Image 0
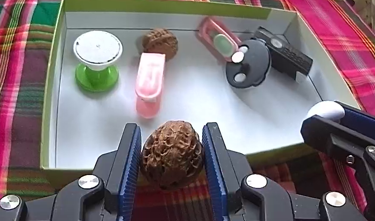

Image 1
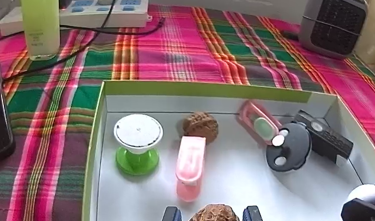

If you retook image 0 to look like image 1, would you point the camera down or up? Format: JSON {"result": "up"}
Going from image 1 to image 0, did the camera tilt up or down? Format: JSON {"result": "down"}
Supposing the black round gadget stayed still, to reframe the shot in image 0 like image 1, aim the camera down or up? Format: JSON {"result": "up"}
